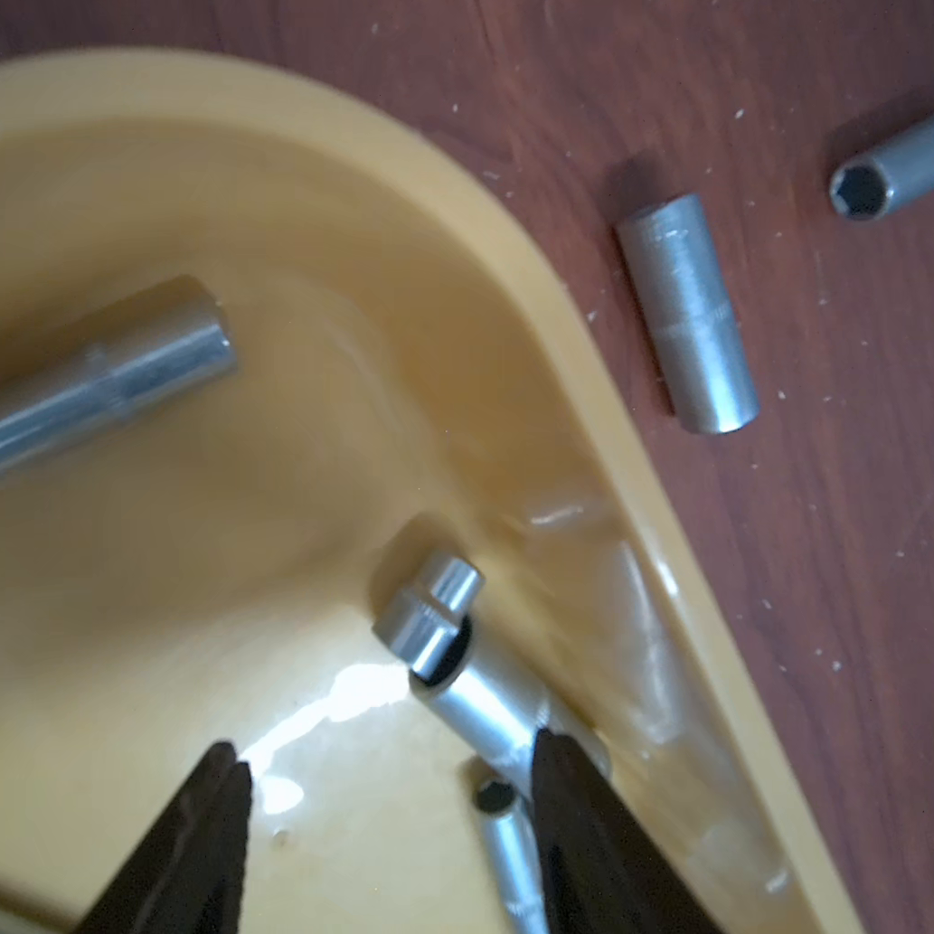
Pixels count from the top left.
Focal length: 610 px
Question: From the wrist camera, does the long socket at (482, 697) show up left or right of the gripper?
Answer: To center on the long socket at (482, 697), the arm must translate right.

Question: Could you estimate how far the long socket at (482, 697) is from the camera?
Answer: The depth of the long socket at (482, 697) is 5.0 in.

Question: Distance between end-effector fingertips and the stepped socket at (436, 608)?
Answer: The Euclidean distance from the gripper fingertips to the stepped socket at (436, 608) is 1.3 in.

